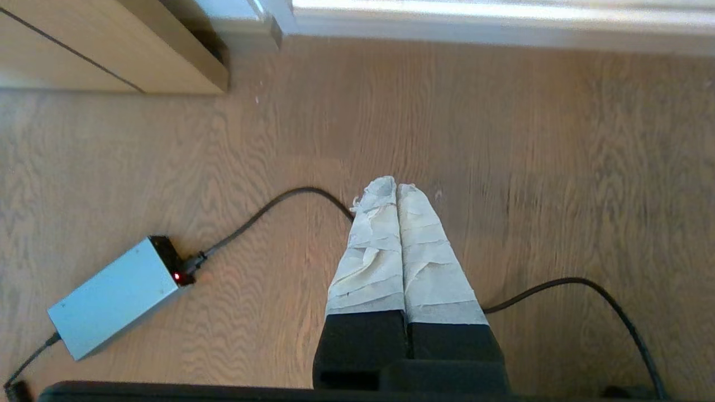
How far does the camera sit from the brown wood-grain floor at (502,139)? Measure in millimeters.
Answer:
Somewhere near 617 millimeters.
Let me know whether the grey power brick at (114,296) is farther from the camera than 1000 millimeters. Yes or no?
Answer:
no
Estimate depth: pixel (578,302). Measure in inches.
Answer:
23 inches.
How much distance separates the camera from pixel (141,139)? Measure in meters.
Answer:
Approximately 0.67 meters.
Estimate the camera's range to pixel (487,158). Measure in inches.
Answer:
The camera is 24 inches from pixel (487,158).
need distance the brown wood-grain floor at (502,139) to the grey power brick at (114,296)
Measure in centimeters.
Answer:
Somewhere around 71 centimeters.
